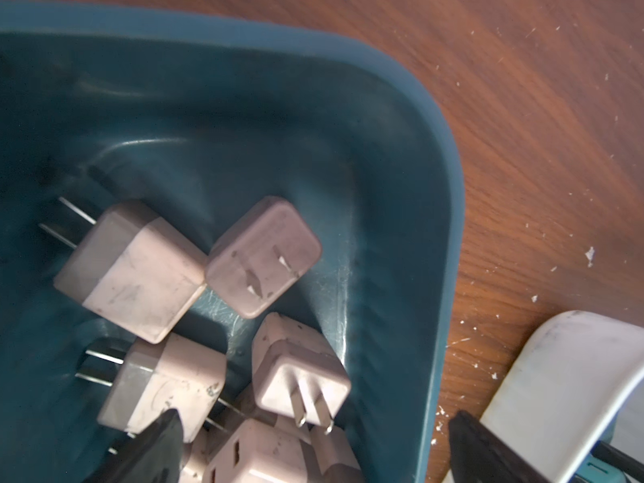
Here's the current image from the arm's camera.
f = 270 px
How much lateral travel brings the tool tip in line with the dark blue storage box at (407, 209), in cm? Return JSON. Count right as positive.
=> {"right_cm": 3.9}
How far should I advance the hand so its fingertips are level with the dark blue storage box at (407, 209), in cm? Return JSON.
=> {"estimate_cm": 4.3}
